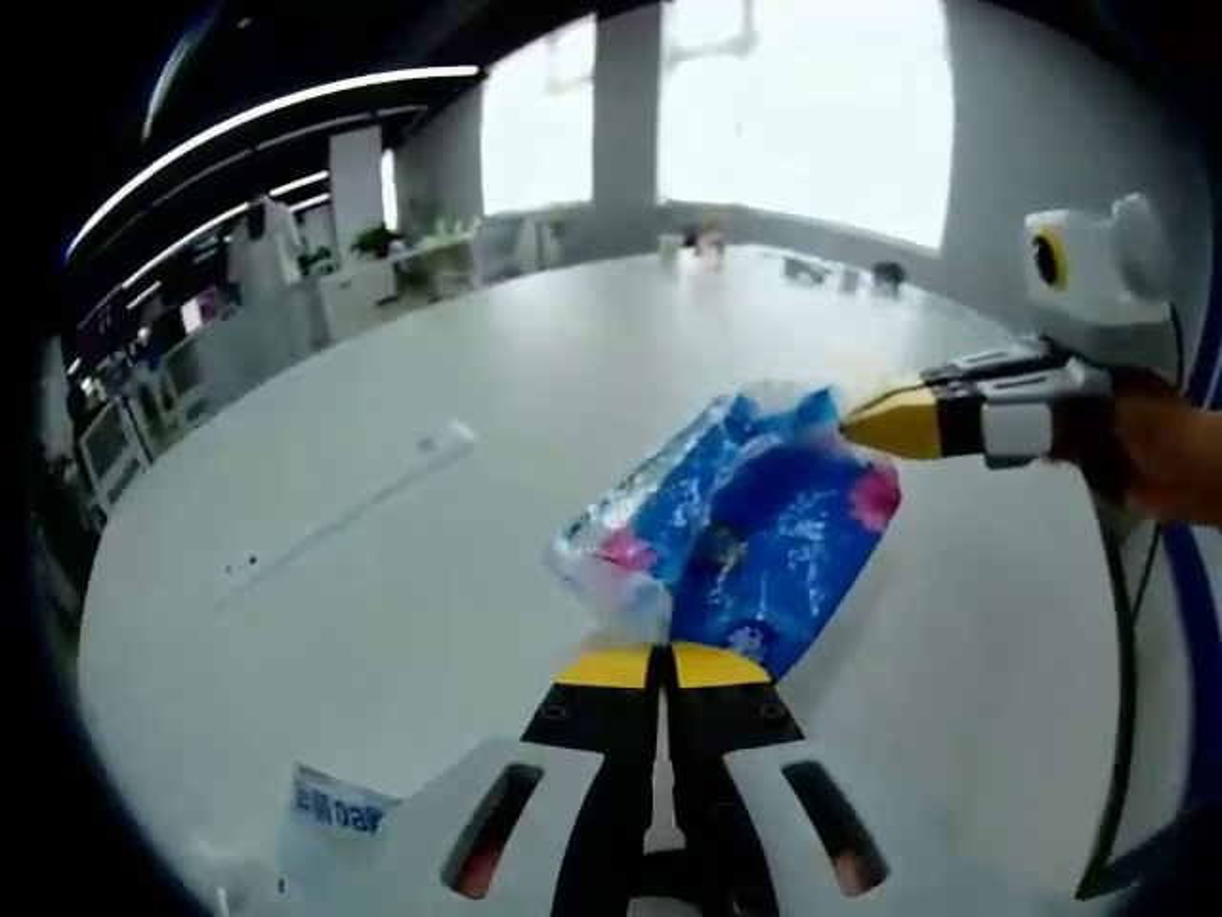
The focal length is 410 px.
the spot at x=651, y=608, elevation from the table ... 8cm.
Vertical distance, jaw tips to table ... 7cm.
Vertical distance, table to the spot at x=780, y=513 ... 8cm.
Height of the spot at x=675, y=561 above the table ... 8cm.
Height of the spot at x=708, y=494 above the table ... 9cm.
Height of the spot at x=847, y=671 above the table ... 0cm.
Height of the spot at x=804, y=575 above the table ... 8cm.
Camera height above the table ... 19cm.
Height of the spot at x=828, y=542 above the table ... 8cm.
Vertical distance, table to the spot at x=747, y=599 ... 7cm.
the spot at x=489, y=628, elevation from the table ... 0cm.
